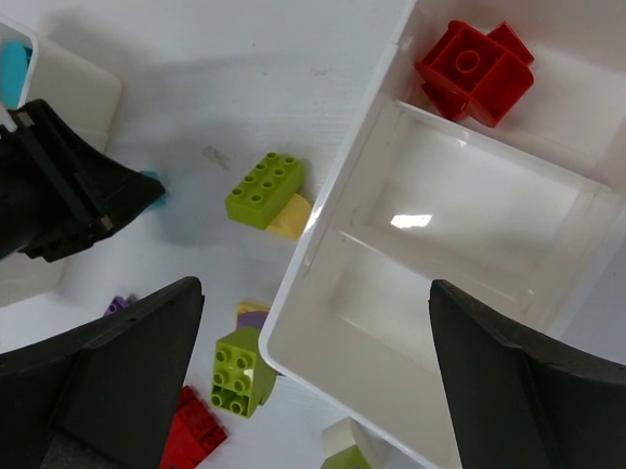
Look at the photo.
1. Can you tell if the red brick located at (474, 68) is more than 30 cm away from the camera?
No.
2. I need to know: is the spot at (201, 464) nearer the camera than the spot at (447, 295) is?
No.
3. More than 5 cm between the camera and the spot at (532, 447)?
Yes.
